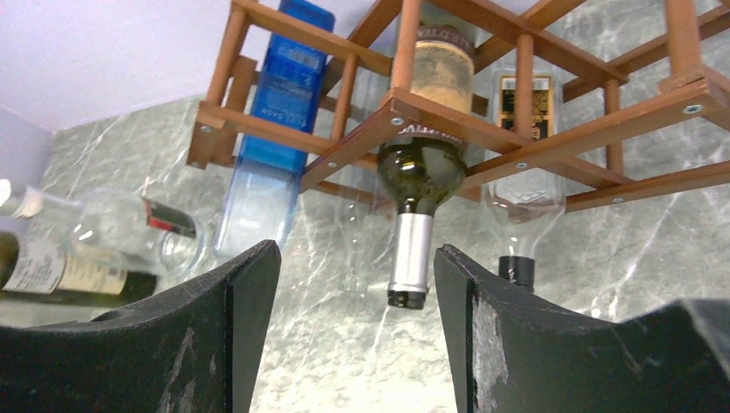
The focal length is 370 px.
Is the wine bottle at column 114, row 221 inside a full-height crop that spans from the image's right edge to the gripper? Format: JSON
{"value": "no"}
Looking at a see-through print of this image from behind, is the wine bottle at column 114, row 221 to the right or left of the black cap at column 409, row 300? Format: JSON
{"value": "right"}
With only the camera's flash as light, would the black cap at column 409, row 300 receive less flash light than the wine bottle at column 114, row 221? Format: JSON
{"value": "no"}
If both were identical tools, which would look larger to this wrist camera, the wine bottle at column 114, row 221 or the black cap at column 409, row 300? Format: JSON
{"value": "the black cap"}
